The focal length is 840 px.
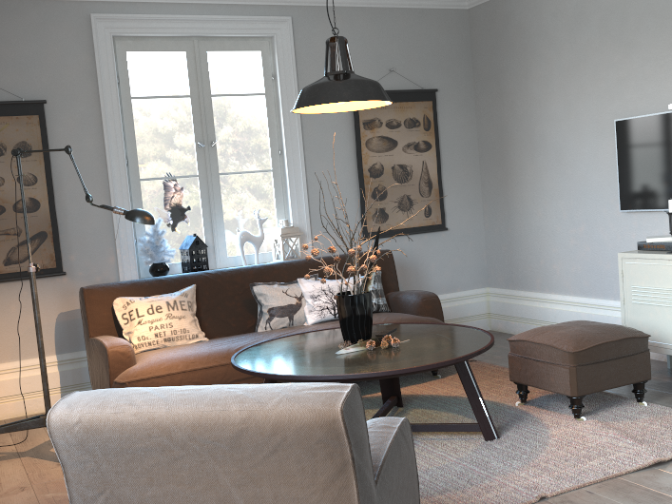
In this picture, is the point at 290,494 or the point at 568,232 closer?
the point at 290,494

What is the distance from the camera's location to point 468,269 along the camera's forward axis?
6.97 metres

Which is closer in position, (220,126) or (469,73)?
(220,126)

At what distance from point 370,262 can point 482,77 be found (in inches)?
126

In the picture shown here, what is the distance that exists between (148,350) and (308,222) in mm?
1776

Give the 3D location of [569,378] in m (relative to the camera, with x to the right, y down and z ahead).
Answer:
(1.16, 0.62, 4.14)

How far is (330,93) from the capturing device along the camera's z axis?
12.8ft

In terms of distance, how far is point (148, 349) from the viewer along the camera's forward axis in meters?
4.95

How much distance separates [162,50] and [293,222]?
1.52m

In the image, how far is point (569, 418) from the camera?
4235mm

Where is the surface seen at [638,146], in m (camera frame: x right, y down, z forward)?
(1.94, -0.67, 5.38)

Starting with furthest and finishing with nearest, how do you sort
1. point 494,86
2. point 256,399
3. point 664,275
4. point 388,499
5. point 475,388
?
point 494,86 > point 664,275 > point 475,388 > point 388,499 > point 256,399

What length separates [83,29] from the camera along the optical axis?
5594mm

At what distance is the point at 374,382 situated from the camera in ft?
17.9

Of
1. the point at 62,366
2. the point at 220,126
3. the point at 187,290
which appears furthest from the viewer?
the point at 220,126

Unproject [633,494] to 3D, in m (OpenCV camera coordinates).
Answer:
(1.15, 0.94, 3.23)

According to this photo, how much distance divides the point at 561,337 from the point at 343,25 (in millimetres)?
3231

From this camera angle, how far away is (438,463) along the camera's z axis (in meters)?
3.76

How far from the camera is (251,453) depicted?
2015 mm

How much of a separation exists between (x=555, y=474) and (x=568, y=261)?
114 inches

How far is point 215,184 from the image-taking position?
6053 millimetres

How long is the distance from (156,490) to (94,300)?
123 inches
